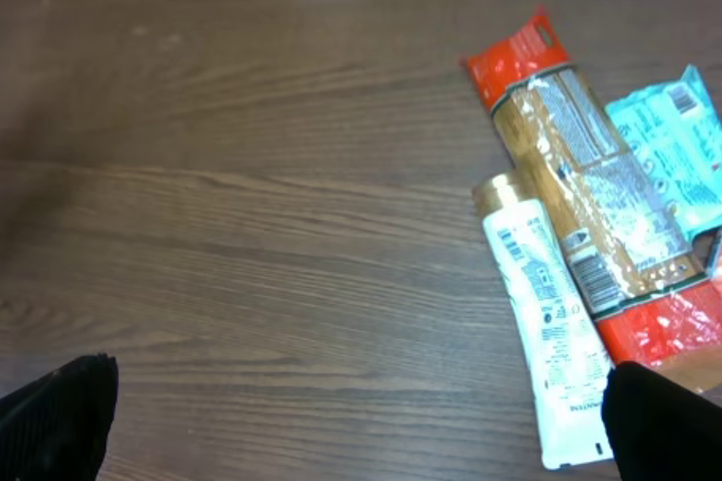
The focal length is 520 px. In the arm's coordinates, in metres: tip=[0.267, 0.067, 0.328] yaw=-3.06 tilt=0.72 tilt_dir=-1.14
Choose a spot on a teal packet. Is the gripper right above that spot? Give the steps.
Teal packet: pixel (711, 184)
Going straight down, the gripper lands at: (483, 337)
Gap right in the image ≈ 0.165 m
Gap up in the image ≈ 0.108 m
Image right, in the arm's axes = (cos(yaw), sin(yaw)) = (cos(-3.06), sin(-3.06)) = (-0.997, -0.082)
Image up, in the arm's axes = (-sin(yaw), cos(yaw)) = (0.082, -0.997)
Move = gap right × image right + gap up × image up = 0.165 × (-0.997, -0.082) + 0.108 × (0.082, -0.997) = (-0.156, -0.121) m
New position = tip + move = (0.267, 0.067) + (-0.156, -0.121) = (0.111, -0.054) m
Length of the move = √((-0.156)² + (-0.121)²) = 0.197 m
Lined up (within 0.02 m)? 0.197 ≥ 0.02, so no
